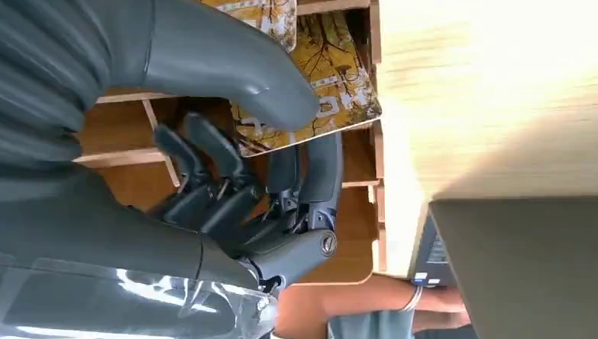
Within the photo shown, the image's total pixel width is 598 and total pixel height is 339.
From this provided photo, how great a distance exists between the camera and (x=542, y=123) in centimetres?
25.7

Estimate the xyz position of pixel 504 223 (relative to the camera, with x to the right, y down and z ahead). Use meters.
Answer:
(0.194, 0.051, 0.306)

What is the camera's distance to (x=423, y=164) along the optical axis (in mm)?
312

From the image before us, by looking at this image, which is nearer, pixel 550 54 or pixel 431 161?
pixel 550 54

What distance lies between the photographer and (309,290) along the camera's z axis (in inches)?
19.51

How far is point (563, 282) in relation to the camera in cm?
23.6

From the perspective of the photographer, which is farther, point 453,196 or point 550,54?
point 453,196

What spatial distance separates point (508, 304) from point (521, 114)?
0.142 meters

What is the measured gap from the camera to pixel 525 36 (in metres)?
0.198

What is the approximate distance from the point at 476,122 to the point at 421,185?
0.098m

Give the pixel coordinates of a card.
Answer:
(317, 76)

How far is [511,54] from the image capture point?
0.686 feet

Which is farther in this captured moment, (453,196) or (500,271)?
(453,196)

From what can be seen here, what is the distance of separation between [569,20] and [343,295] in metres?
0.443

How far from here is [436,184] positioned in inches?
13.23

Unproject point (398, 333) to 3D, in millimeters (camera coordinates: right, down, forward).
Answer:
(168, 276, 549)

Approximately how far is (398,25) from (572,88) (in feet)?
0.457

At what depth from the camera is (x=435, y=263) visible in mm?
476
